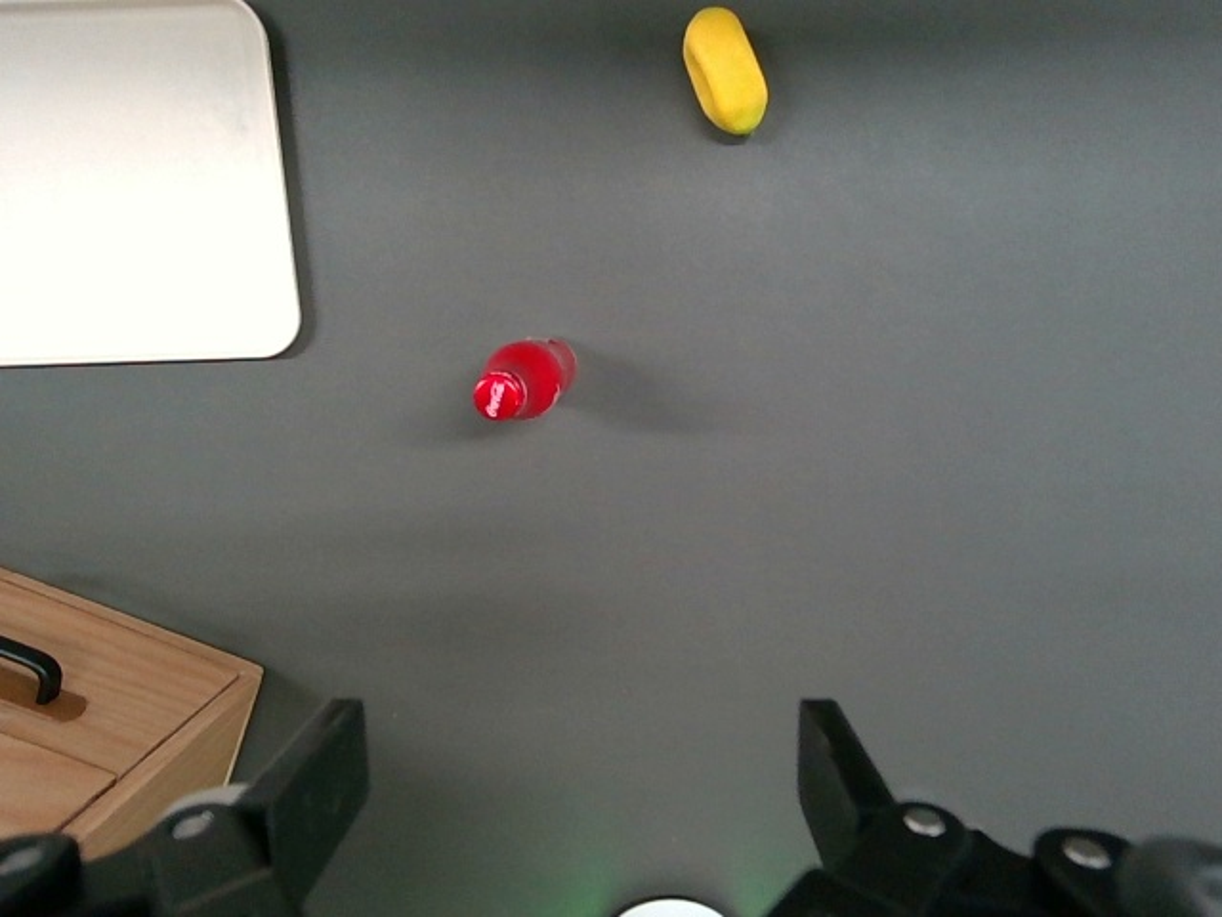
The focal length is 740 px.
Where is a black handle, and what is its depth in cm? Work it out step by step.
Location: (35, 660)
Endpoints: (12, 640), (57, 694)
Size in the image = sqrt((57 - 12)**2 + (694 - 640)**2) = 70 px
Physical size ~ 5.3 cm
Depth = focal length * physical size / size in the image = 740 * 5.3 / 70 = 56.0 cm
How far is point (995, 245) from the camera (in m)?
0.573
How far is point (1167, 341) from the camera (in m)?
0.587
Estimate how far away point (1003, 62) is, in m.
0.544
